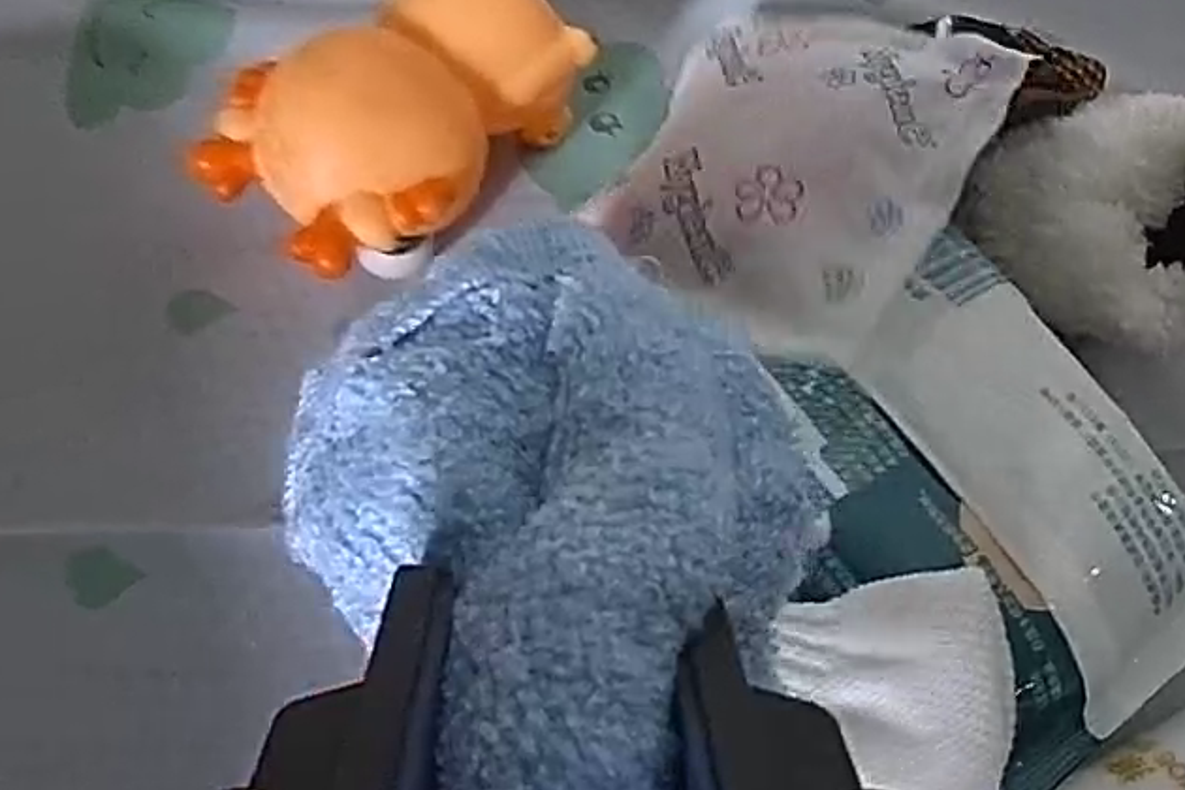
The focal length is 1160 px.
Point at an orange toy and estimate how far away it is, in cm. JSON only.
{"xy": [365, 134], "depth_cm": 22.3}
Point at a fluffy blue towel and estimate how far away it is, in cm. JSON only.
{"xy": [533, 422], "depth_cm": 13.5}
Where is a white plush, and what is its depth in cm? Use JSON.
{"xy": [1065, 202], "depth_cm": 22.7}
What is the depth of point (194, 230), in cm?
25.3
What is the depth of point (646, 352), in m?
0.14
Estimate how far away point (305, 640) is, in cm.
20.1
